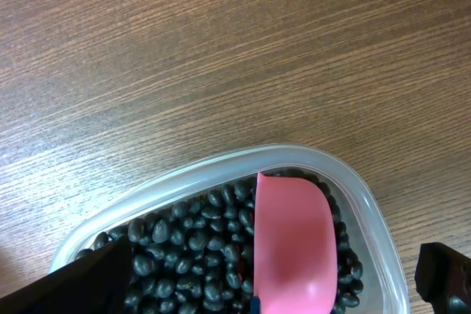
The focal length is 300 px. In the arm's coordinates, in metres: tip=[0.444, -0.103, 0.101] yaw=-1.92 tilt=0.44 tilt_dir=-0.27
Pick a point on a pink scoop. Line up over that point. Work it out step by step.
Pink scoop: pixel (295, 242)
Spot straight below the gripper: (282, 225)
Error right in the image ≈ 0.006 m
Error up in the image ≈ -0.007 m
Image right, in the arm's axes = (cos(yaw), sin(yaw)) = (cos(-1.92), sin(-1.92)) = (-0.342, -0.940)
Image up, in the arm's axes = (-sin(yaw), cos(yaw)) = (0.940, -0.342)
Move = error right × image right + error up × image up = 0.006 × (-0.342, -0.940) + (-0.007) × (0.940, -0.342) = (-0.009, -0.003) m
Goal = tip + move = (0.444, -0.103) + (-0.009, -0.003) = (0.435, -0.106) m
Distance to move = √((-0.009)² + (-0.003)²) = 0.009 m
Already lined up (within 0.02 m)? 0.009 < 0.02, so yes
